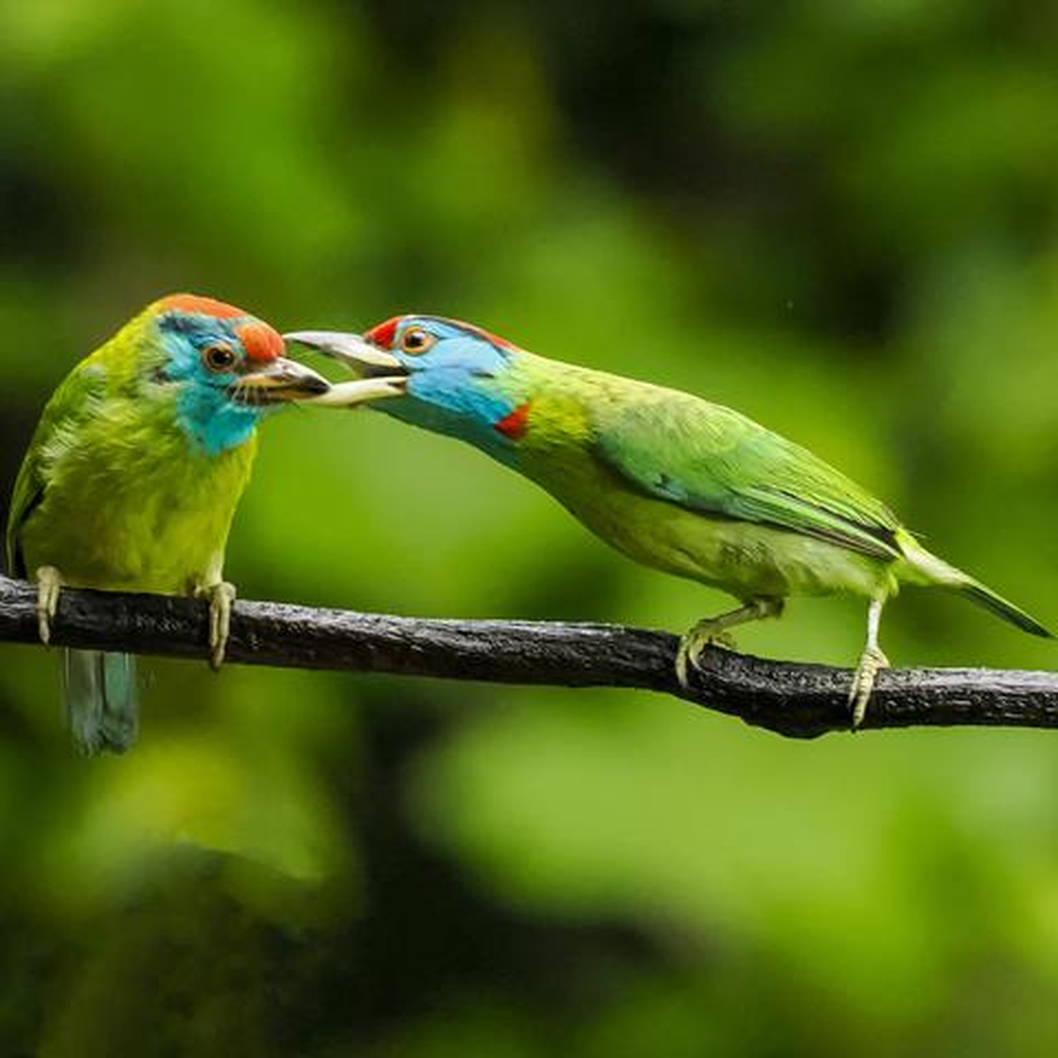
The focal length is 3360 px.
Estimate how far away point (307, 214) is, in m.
1.067
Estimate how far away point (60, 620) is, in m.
0.862
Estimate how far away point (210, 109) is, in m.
1.037
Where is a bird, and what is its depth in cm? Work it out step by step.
Position in the image: (655, 474)
Edge pixels: (285, 336), (1045, 633)
Apparent size = √((1045 - 285)² + (633 - 336)²) = 816 px
Actual size ≈ 21.0 cm
Depth = focal length × actual size / apparent size = 3360 × 21.0 / 816 = 86.5 cm
